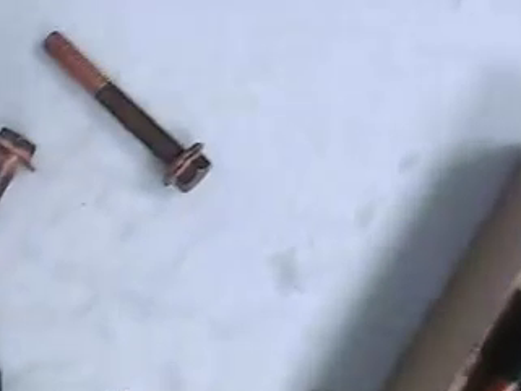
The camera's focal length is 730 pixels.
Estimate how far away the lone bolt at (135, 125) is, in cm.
25.8
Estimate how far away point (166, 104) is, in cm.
25.9
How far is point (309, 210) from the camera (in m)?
0.263
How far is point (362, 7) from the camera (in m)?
0.262
